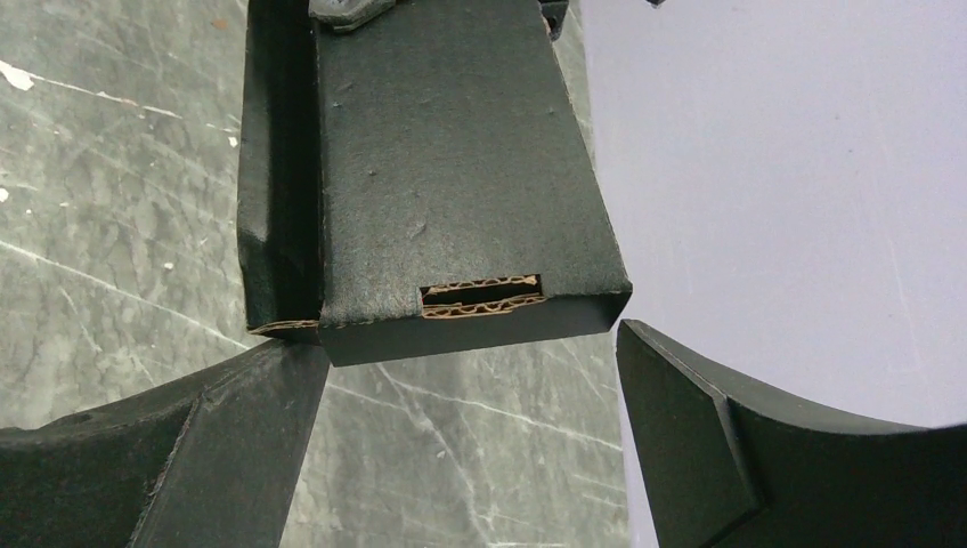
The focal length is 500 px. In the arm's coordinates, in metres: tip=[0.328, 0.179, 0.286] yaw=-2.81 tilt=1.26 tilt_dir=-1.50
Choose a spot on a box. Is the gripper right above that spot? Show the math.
Box: at (428, 246)
Going straight down, the gripper lands at: (473, 333)
Gap right in the image ≈ -0.028 m
Gap up in the image ≈ 0.016 m
Image right, in the arm's axes = (cos(yaw), sin(yaw)) = (cos(-2.81), sin(-2.81)) = (-0.946, -0.326)
Image up, in the arm's axes = (-sin(yaw), cos(yaw)) = (0.326, -0.946)
Move = gap right × image right + gap up × image up = -0.028 × (-0.946, -0.326) + 0.016 × (0.326, -0.946) = (0.032, -0.006) m
New position = tip + move = (0.328, 0.179) + (0.032, -0.006) = (0.360, 0.173) m
Distance to move = √(0.032² + (-0.006)²) = 0.033 m
Lined up (within 0.02 m)? 0.033 ≥ 0.02, so no
